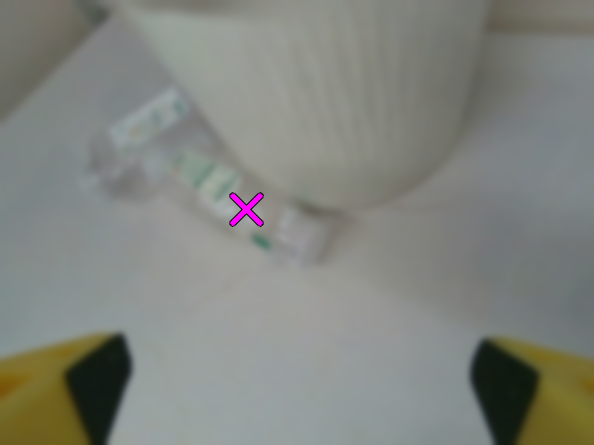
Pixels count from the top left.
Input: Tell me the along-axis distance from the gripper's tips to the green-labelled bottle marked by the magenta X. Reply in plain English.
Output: About 7.6 inches.
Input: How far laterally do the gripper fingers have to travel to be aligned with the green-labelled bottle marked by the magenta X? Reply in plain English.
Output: Around 1.6 inches to the left.
